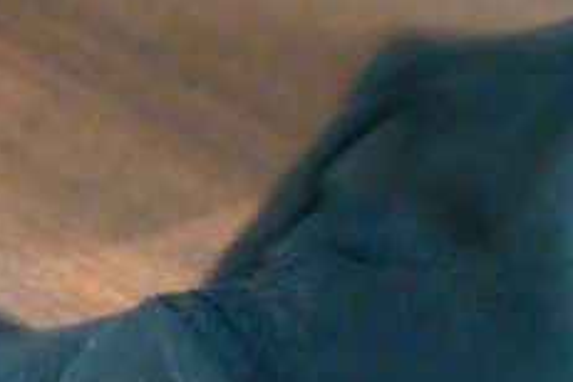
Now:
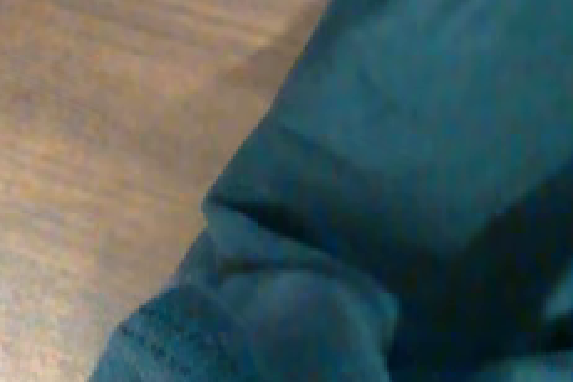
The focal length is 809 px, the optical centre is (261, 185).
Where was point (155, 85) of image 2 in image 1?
[207, 202]
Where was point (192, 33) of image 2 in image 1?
[251, 159]
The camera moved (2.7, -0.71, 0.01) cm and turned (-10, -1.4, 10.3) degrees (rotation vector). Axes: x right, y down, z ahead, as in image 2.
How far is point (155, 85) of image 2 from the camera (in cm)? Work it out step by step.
In image 1: (207, 202)
Lens distortion: small
Without the rotation = (207, 202) rotated by (10, 1.4, -10.3) degrees = (217, 68)
Disparity in x = 217 - 155 = 62 px
Pixels from centre = 217 - 261 = -44 px
Depth = (focal length * move right - pixels from centre * move ahead) / disparity = (809 * 2.7 - (-44) * 0.01) / 62 = (2184.3 - (-0.44)) / 62 = 2184.74 / 62 = 35.2 cm
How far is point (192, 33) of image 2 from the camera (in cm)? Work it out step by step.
In image 1: (251, 159)
Lens distortion: small
Without the rotation = (251, 159) rotated by (10, 1.4, -10.3) degrees = (253, 17)
Disparity in x = 253 - 192 = 61 px
Pixels from centre = 253 - 261 = -8 px
Depth = (focal length * move right - pixels from centre * move ahead) / disparity = (809 * 2.7 - (-8) * 0.01) / 61 = (2184.3 - (-0.08)) / 61 = 2184.38 / 61 = 35.8 cm
